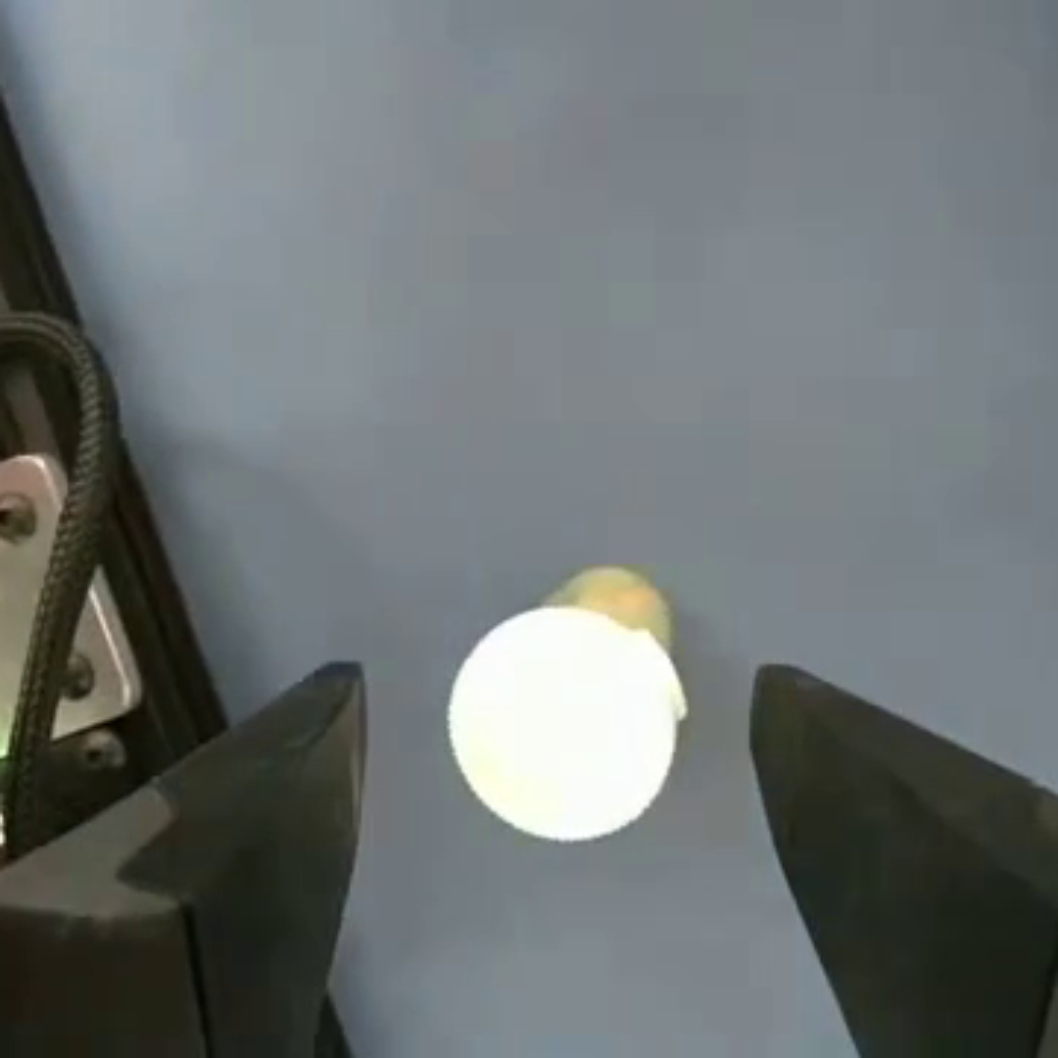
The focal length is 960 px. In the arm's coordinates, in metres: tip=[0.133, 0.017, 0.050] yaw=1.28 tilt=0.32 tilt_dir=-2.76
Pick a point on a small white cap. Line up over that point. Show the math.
Small white cap: at (568, 706)
Where the gripper would land: (571, 686)
Gap right in the image ≈ 0.000 m
Gap up in the image ≈ -0.003 m
Image right, in the arm's axes = (cos(yaw), sin(yaw)) = (cos(1.28), sin(1.28)) = (0.287, 0.958)
Image up, in the arm's axes = (-sin(yaw), cos(yaw)) = (-0.958, 0.287)
Move = gap right · image right + gap up · image up = 0.000 · (0.287, 0.958) + (-0.003) · (-0.958, 0.287) = (0.003, -0.001) m
New position = tip + move = (0.133, 0.017) + (0.003, -0.001) = (0.136, 0.016) m
Length of the move = √(0.003² + (-0.001)²) = 0.003 m
Lined up before the move (within 0.02 m)? 0.003 < 0.02, so yes
